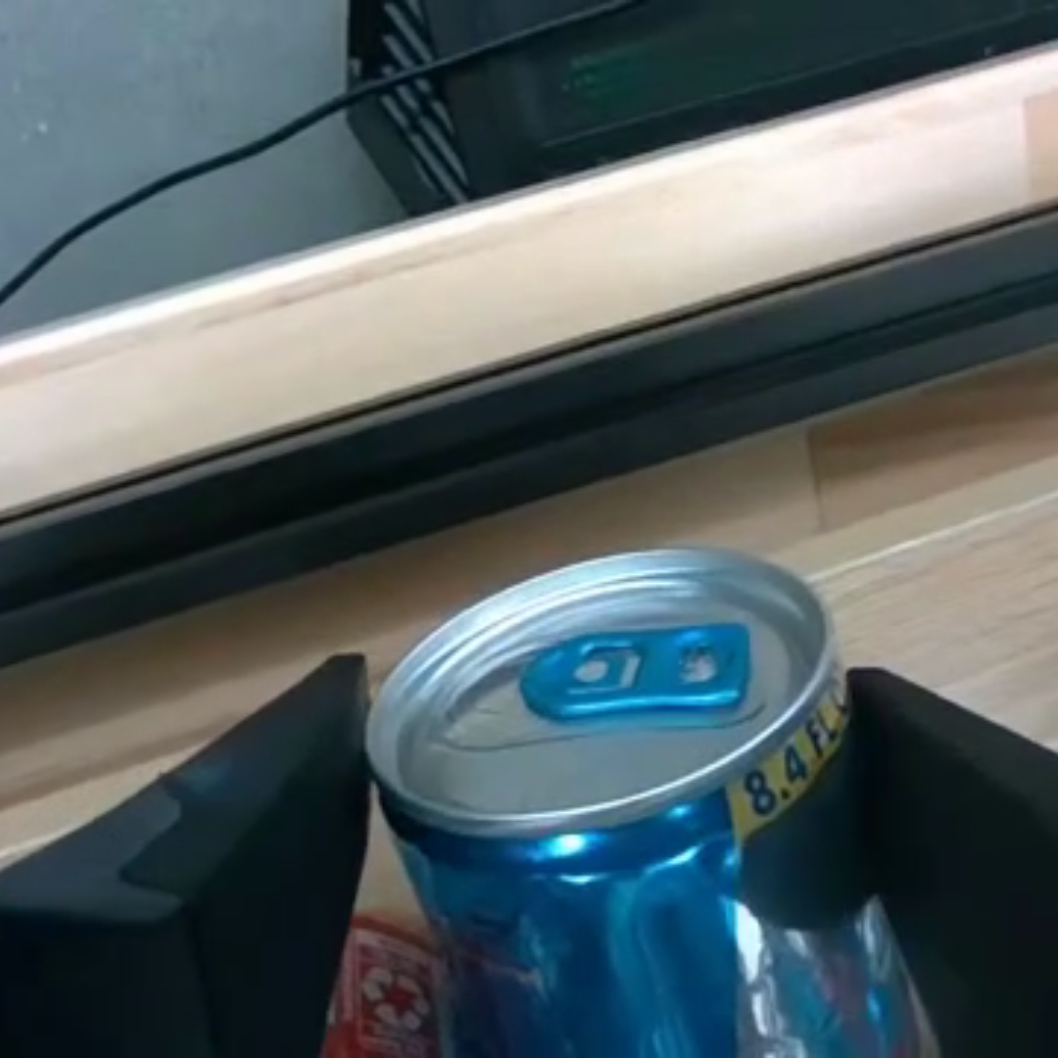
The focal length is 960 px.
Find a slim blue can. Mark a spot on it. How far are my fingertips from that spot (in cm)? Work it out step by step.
Where the fingertips would meet: at (611, 704), depth ≈ 11.0 cm
Slim blue can: at (601, 794), depth ≈ 8.3 cm
Ahead = object depth − fingertip depth = 8.3 − 11.0 = -2.7 cm
Right of the fingertips ≈ -0.3 cm
Down from the fingertips ≈ 0.3 cm
Straight-line distance = √(ahead² + right² + down²) = √((-2.7)² + (-0.3)² + 0.3²) = 2.7 cm
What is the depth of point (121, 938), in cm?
5.1
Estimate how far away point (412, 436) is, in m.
0.14
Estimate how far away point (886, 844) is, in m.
0.09
